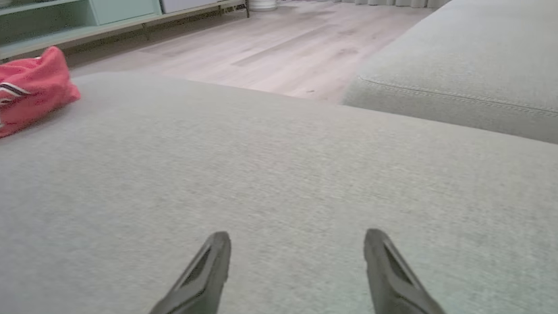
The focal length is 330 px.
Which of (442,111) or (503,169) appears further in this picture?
(442,111)

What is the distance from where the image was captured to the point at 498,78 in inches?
19.11

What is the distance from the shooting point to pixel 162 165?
249 mm

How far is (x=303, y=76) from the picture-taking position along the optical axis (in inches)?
66.71

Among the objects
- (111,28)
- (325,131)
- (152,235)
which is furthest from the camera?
(111,28)

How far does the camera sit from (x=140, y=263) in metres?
0.165

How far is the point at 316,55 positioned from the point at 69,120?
182.4 cm

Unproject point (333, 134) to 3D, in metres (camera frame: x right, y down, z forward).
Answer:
(0.046, -0.019, 0.285)

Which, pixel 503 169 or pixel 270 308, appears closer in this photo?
pixel 270 308

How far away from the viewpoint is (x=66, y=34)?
1.961 metres

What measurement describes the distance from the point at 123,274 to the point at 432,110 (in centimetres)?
47.3

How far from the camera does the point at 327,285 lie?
14.4 centimetres

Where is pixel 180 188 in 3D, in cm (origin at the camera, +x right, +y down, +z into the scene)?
(-6.4, 2.1, 21.9)

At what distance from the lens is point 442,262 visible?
0.493ft

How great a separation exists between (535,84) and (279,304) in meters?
0.510

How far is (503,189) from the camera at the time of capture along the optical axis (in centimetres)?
20.1

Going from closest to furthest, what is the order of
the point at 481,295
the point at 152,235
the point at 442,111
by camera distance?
the point at 481,295 → the point at 152,235 → the point at 442,111

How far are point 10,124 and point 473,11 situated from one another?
0.973 m

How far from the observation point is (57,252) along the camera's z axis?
17.9cm

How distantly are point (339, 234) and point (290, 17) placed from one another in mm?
3187

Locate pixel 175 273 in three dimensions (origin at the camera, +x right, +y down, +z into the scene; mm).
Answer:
(-51, 57, 157)

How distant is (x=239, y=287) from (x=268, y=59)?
1.916 meters

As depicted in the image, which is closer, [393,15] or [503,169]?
[503,169]
